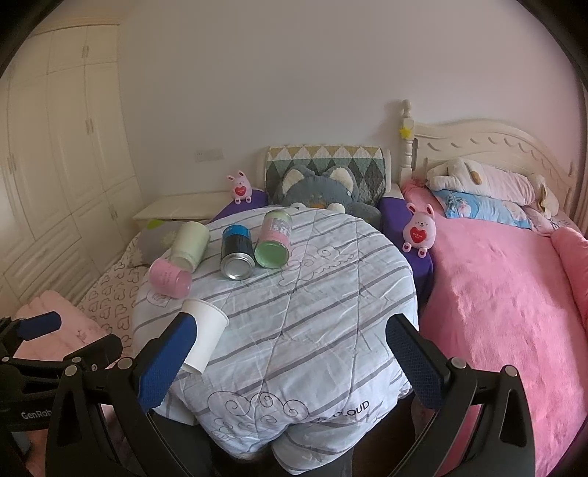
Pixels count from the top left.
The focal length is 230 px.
**Question:** What is the distance between the camera and the point at (420,368)? Answer in a sentence.
**Answer:** The depth at the point at (420,368) is 7.0 cm.

**Question:** From the camera's point of view, is the point at (444,238) or the point at (421,117) farther away? Answer in a sentence.
**Answer:** Of the point at (421,117) and the point at (444,238), the more distant from the viewpoint is the point at (421,117).

**Question:** distance camera the point at (181,110)
Answer in a sentence.
**Answer:** The distance between the lens and the point at (181,110) is 131.1 cm.

**Question:** Does the point at (308,392) appear closer to the camera than the point at (428,127) in this picture?
**Answer:** yes

**Question:** Tell me how far into the scene the point at (213,131) sits, measured from the camera. Answer in a sentence.
**Answer:** The point at (213,131) is at a depth of 136.9 cm.

